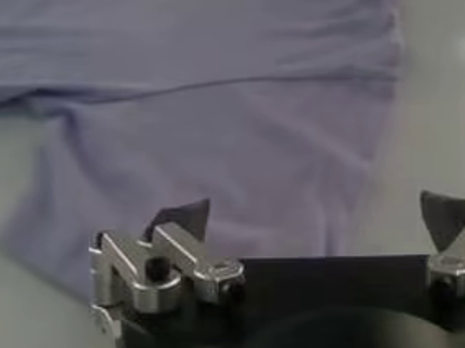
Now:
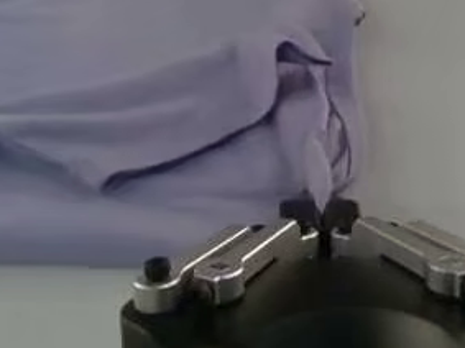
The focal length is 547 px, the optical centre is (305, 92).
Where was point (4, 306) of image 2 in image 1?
[146, 78]
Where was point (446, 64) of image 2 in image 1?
out of view
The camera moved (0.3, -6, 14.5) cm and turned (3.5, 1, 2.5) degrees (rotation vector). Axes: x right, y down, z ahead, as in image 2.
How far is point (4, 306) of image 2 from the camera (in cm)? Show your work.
Match in image 1: (146, 78)
Lens distortion: small
Without the rotation = (146, 78) rotated by (-3.5, -1, -2.5) degrees = (136, 119)
Disparity in y = 119 - 306 = -187 px
Pixels from centre = 119 - 92 = 27 px
Depth = (focal length * move down - pixels from centre * move ahead) / disparity = (547 * (-6) - 27 * 14.5) / (-187) = (-3282 - 391.5) / (-187) = -3673.5 / (-187) = 19.6 cm
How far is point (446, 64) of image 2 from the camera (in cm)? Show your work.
Match in image 1: out of view, so can't triangulate
Estimated depth ~ 32.2 cm
